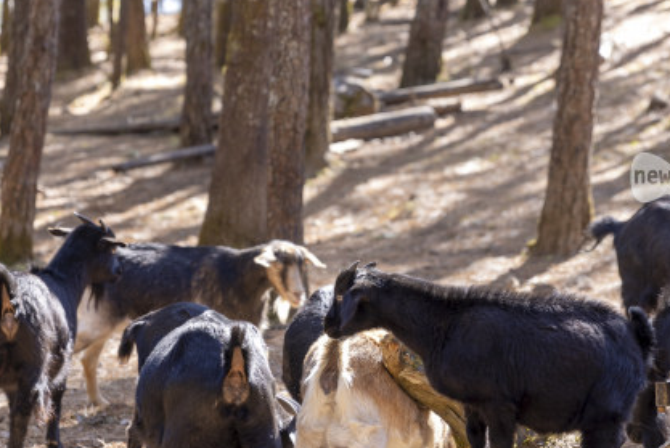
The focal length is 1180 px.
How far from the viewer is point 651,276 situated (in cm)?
941

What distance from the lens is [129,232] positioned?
16524 millimetres

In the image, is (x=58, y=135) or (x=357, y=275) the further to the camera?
(x=58, y=135)

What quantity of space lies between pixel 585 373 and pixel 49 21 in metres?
10.1

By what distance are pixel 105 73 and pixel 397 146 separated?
11172 millimetres

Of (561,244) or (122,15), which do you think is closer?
(561,244)

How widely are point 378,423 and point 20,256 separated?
9281mm

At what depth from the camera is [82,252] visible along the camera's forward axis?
30.3ft

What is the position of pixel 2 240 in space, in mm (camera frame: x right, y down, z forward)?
(-4172, 199, 14818)

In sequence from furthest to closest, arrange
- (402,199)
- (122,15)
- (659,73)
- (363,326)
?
(122,15)
(659,73)
(402,199)
(363,326)

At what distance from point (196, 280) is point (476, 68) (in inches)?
572

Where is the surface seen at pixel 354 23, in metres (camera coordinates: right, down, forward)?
(0.52, -5.46, 31.80)

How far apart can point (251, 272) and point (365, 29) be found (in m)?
20.8

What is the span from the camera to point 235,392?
6012mm

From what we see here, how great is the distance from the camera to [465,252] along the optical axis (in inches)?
567

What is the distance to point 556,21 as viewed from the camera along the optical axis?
25975mm

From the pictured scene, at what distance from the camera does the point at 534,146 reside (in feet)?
61.2

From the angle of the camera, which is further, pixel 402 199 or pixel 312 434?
pixel 402 199

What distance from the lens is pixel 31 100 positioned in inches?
563

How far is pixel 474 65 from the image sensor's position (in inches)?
943

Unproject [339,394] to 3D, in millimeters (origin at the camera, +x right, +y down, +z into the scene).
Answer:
(26, 925, 6449)

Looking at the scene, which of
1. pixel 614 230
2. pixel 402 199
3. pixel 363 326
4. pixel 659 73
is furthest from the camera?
pixel 659 73

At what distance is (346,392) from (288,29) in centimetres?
612
